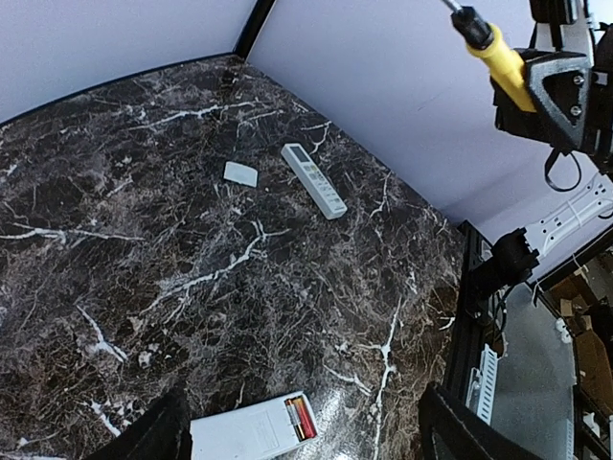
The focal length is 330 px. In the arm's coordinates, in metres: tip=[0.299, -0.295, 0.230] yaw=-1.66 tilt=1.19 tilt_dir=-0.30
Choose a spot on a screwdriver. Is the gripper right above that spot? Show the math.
Screwdriver: at (486, 45)
Spot straight below the gripper: (190, 439)
Gap right in the picture ≈ 0.041 m
Gap up in the picture ≈ 0.116 m
Picture right, in the arm's axes = (cos(yaw), sin(yaw)) = (cos(-1.66), sin(-1.66)) = (-0.089, -0.996)
Picture up, in the arm's axes = (-sin(yaw), cos(yaw)) = (0.996, -0.089)
Move = gap right × picture right + gap up × picture up = 0.041 × (-0.089, -0.996) + 0.116 × (0.996, -0.089) = (0.112, -0.051) m
Goal = tip + move = (0.299, -0.295) + (0.112, -0.051) = (0.411, -0.346) m
Distance to move = √(0.112² + (-0.051)²) = 0.123 m
Lined up (within 0.02 m)? 0.123 ≥ 0.02, so no
